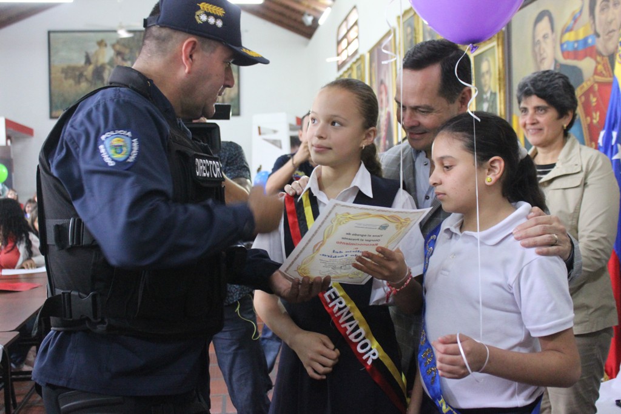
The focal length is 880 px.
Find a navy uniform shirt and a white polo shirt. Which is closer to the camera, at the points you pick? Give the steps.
Navy uniform shirt: pixel (132, 238), depth ~ 145.1 cm
White polo shirt: pixel (504, 302), depth ~ 167.2 cm
Depths: 145.1 < 167.2
Answer: navy uniform shirt
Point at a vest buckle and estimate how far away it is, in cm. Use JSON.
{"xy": [80, 306], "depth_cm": 156.8}
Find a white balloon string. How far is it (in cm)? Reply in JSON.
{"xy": [477, 210], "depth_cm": 169.2}
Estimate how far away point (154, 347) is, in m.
1.61
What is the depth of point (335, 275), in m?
1.82
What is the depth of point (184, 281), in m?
1.63
